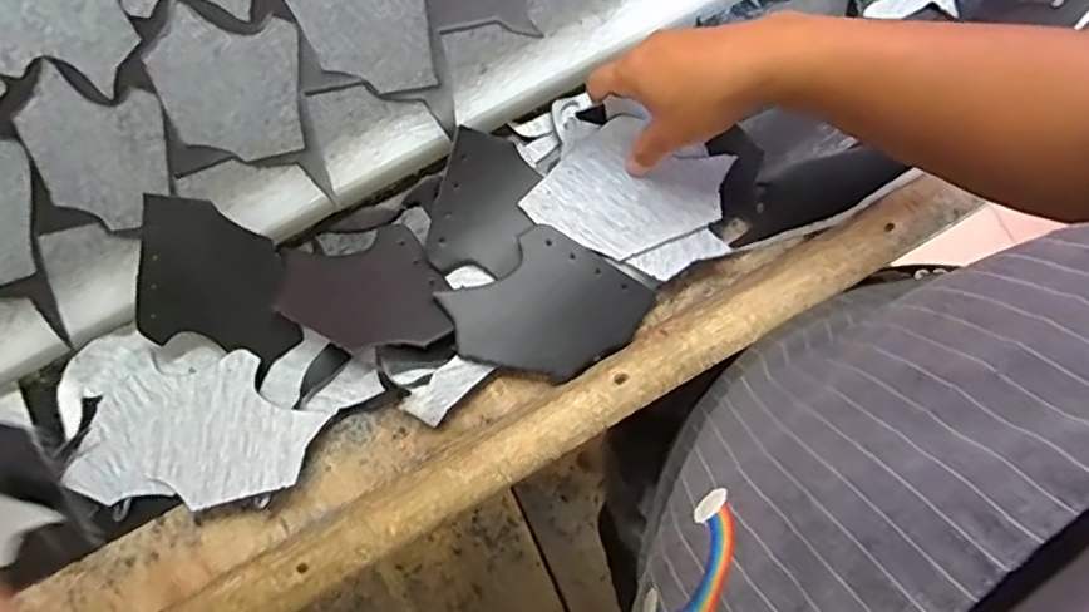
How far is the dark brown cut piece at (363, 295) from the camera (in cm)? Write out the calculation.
Endpoints: (279, 288), (446, 288)
Real span ≈ 11.8 cm
Span in the image = 446 − 279 = 167 px
Focal length ≈ 700 px
Depth = focal length × real span / span in the image = 700 × 11.8 / 167 = 49.5 cm
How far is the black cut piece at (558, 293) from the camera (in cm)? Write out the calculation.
Endpoints: (460, 355), (604, 258)
Real span ≈ 11.9 cm
Span in the image = √((604 − 460)² + (355 − 258)²) = 174 px
Depth = focal length × real span / span in the image = 700 × 11.9 / 174 = 47.9 cm
